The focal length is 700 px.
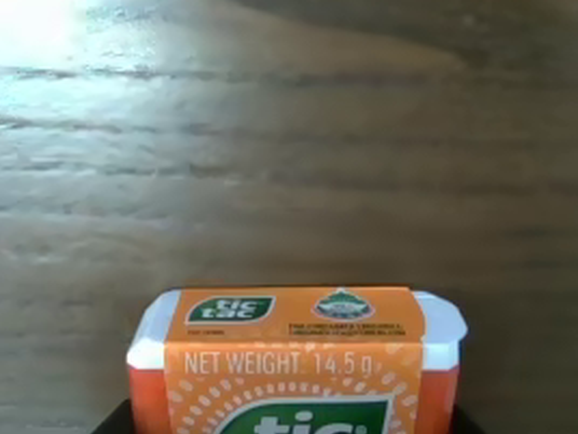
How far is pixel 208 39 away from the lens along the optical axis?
0.268 ft

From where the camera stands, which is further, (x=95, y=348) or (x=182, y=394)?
(x=95, y=348)

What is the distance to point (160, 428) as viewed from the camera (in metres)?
0.074

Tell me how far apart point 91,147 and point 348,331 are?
38 mm

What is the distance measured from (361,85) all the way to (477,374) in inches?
1.74

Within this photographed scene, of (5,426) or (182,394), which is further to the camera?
(5,426)

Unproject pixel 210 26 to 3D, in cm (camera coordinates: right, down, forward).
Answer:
(-0.9, -2.2, 8.1)

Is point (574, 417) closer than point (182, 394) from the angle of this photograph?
No

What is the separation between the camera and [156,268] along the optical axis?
0.090 m

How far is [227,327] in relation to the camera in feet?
0.247

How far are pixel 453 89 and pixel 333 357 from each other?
1.44 inches

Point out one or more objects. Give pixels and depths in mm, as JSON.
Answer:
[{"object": "orange mint box", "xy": [298, 415], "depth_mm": 74}, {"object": "wooden table", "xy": [576, 124], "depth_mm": 89}]

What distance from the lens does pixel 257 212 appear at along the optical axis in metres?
0.089

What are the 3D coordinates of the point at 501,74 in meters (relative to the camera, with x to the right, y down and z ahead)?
(0.026, -0.018, 0.086)

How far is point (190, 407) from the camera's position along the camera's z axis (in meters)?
0.073

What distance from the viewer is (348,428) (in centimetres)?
7.5

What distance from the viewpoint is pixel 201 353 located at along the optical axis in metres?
0.071
